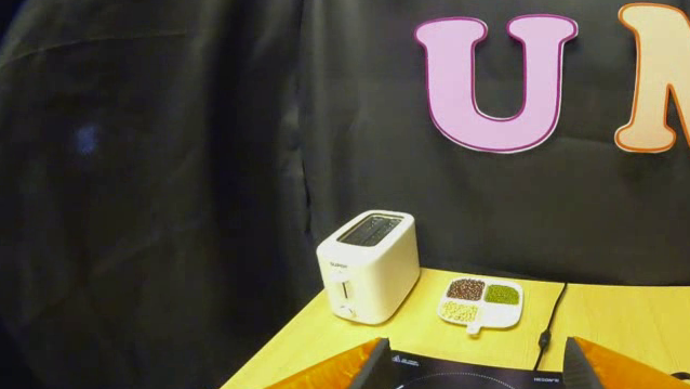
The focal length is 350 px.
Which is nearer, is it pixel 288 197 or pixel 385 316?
pixel 385 316

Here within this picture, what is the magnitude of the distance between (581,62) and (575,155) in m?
0.188

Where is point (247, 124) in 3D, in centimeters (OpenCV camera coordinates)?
(-22.4, -16.6, 72.6)

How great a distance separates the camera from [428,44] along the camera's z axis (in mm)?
588

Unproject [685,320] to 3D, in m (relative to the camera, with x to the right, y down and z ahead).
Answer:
(0.557, 0.267, 0.340)

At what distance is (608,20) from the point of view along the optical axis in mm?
375

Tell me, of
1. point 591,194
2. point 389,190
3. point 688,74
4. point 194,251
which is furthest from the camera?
point 389,190

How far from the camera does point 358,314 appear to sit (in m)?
0.567

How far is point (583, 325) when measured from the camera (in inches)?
17.29

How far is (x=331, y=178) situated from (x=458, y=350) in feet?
1.615

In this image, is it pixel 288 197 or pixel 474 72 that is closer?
pixel 474 72

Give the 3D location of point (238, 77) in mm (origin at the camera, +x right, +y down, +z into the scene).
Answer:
(-249, -270, 686)

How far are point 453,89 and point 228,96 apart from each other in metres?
0.456

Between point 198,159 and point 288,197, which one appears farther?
point 288,197

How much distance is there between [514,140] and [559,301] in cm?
35.6

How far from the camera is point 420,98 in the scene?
2.090ft

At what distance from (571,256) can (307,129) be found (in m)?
0.650

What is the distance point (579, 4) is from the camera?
0.398 meters

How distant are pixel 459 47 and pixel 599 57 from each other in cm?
25.4

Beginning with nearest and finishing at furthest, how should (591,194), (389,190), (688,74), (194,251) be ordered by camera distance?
(688,74) < (591,194) < (194,251) < (389,190)

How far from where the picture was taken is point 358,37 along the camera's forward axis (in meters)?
0.675

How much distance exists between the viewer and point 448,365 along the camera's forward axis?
1.317ft

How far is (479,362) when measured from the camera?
1.439 feet
